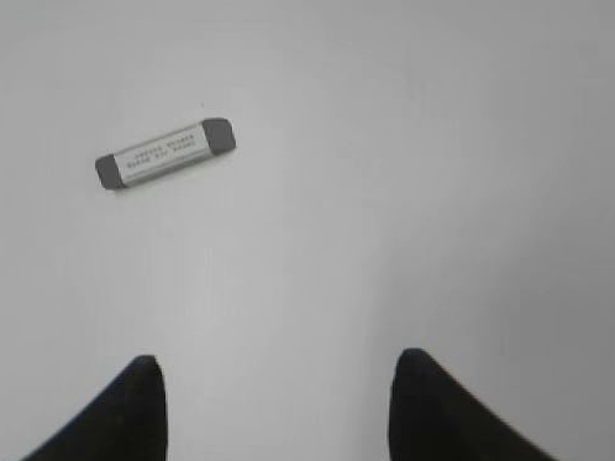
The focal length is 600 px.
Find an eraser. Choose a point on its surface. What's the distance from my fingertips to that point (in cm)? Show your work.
Where the fingertips would meet: pixel (279, 401), depth ~ 12.1 cm
Eraser: pixel (138, 163), depth ~ 27.3 cm
Ahead = object depth - fingertip depth = 27.3 - 12.1 = 15.2 cm
Right of the fingertips ~ -6.5 cm
Down from the fingertips ~ -7.5 cm
Distance = sqrt(ahead**2 + right**2 + down**2) = sqrt(15.2**2 + (-6.5)**2 + (-7.5)**2) = 18.2 cm
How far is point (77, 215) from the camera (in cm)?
28.9
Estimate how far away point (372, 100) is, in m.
0.268
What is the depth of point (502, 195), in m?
0.261
